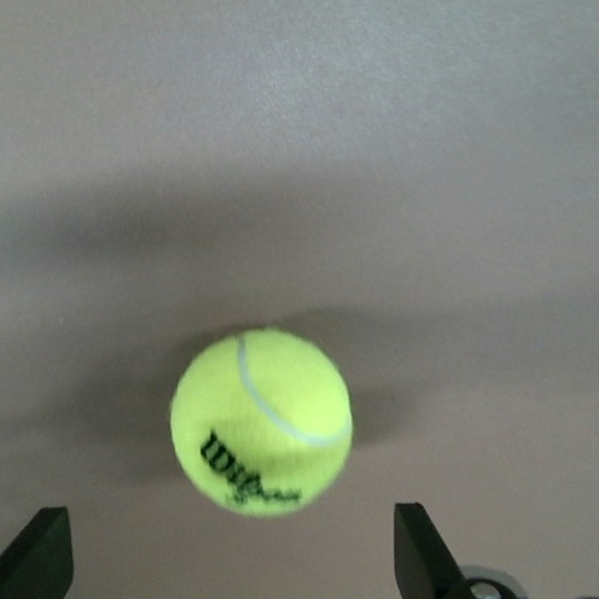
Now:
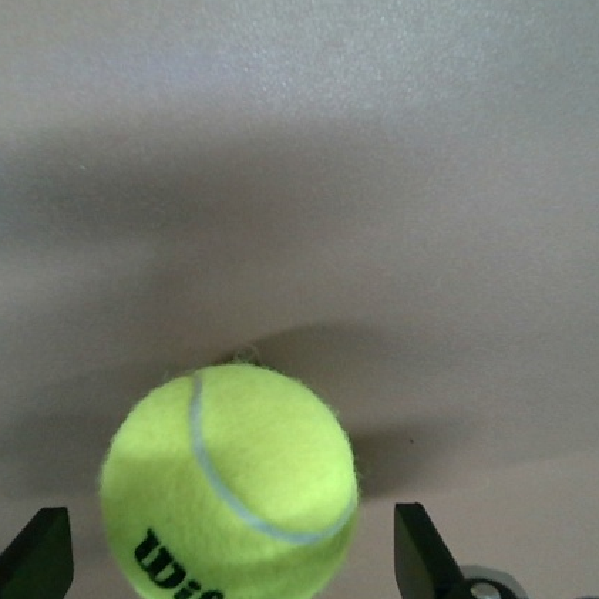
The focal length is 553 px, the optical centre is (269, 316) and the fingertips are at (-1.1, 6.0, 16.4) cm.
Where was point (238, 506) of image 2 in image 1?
[272, 415]
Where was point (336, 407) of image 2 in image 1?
[336, 362]
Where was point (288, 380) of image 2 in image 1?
[304, 340]
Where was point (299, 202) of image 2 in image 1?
[311, 219]
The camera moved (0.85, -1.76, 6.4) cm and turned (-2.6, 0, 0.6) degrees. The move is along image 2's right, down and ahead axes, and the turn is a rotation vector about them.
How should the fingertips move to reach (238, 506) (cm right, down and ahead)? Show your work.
In image 1: (272, 415)
Lens distortion: small
Without the rotation = (272, 415) rotated by (2.6, 0, -0.6) degrees = (273, 389)
Disparity in y = 389 - 506 = -117 px
Pixels from centre = 389 - 316 = 73 px
Depth = (focal length × move down - pixels from centre × move ahead) / disparity = (553 × (-1.76) - 73 × 6.4) / (-117) = (-973.28 - 467.2) / (-117) = -1440.48 / (-117) = 12.3 cm
Right of the camera = (x - centre x) × depth / focal length = (238 - 269) × 12.3 / 553 = -0.7 cm
Down from the camera = (y - centre y) × depth / focal length = (506 - 316) × 12.3 / 553 = 4.2 cm
Offset = (right, down, depth) - fingertips = (-0.7, 4.2, 12.3) - (-1.1, 6.0, 16.4) = (0.4, -1.8, -4.1) cm
Between the fingers? no
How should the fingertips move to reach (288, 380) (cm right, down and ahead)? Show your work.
In image 1: (304, 340)
Lens distortion: small
Without the rotation = (304, 340) rotated by (2.6, 0, -0.6) degrees = (304, 315)
Disparity in y = 315 - 380 = -65 px
Pixels from centre = 315 - 316 = -1 px
Depth = (focal length × move down - pixels from centre × move ahead) / disparity = (553 × (-1.76) - (-1) × 6.4) / (-65) = (-973.28 - (-6.4)) / (-65) = -966.88 / (-65) = 14.9 cm
Right of the camera = (x - centre x) × depth / focal length = (288 - 269) × 14.9 / 553 = 0.5 cm
Down from the camera = (y - centre y) × depth / focal length = (380 - 316) × 14.9 / 553 = 1.7 cm
Offset = (right, down, depth) - fingertips = (0.5, 1.7, 14.9) - (-1.1, 6.0, 16.4) = (1.6, -4.3, -1.5) cm
Between the fingers? no
